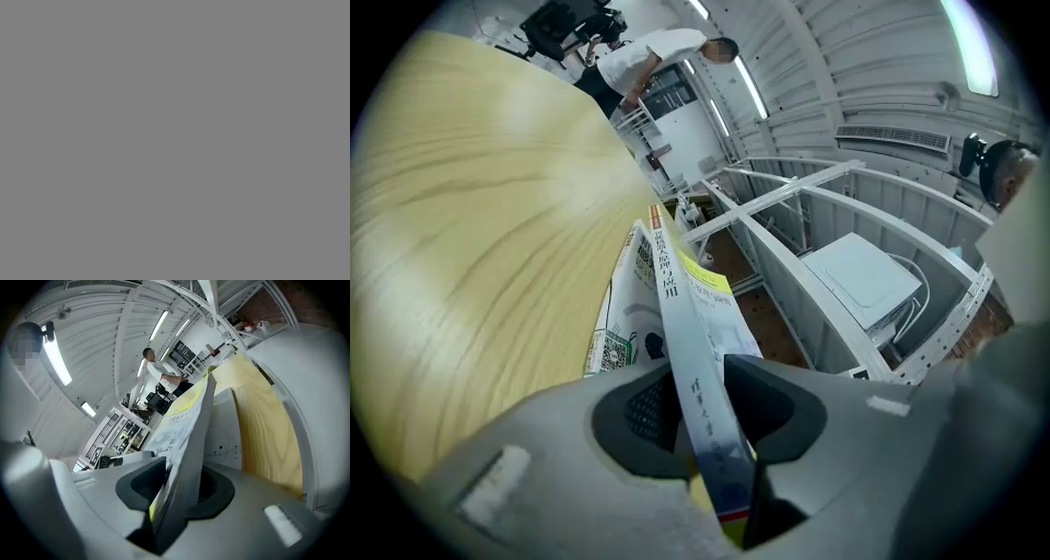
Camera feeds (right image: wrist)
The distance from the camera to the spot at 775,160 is 1.55 m.
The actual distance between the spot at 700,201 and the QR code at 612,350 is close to 3.06 m.
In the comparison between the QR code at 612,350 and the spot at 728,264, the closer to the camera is the QR code at 612,350.
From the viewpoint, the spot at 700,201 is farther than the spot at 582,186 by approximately 2.67 m.
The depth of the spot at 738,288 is 1.30 m.
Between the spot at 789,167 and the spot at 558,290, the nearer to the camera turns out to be the spot at 558,290.
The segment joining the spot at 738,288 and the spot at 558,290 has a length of 1.27 m.
